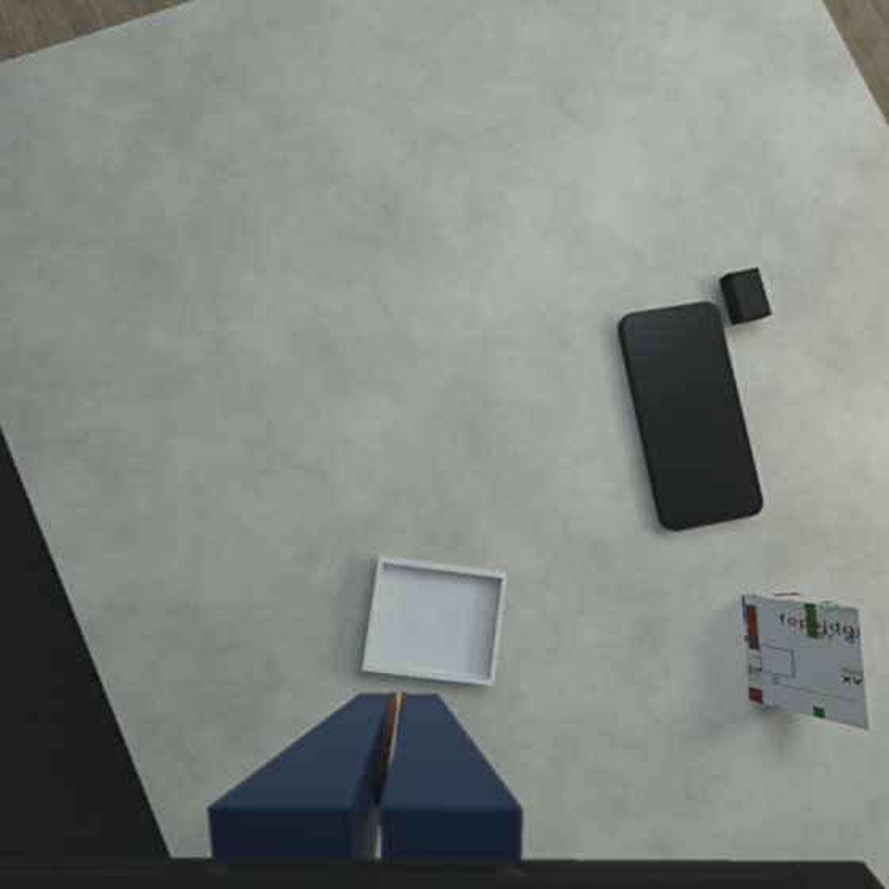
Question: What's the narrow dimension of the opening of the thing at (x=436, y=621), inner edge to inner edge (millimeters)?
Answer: 60 millimetres

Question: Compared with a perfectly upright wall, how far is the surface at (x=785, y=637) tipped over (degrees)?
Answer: 38°

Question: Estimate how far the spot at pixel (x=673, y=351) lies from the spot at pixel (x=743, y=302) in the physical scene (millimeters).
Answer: 58 millimetres

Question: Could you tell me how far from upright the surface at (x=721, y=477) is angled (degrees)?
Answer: 90°

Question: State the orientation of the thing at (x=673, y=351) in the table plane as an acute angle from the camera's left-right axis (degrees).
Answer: 80°

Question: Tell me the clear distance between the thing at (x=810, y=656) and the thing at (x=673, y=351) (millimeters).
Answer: 49 millimetres

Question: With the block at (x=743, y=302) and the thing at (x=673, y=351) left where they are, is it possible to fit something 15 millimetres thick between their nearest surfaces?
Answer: no

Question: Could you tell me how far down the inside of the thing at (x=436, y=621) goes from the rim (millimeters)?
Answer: 8 millimetres

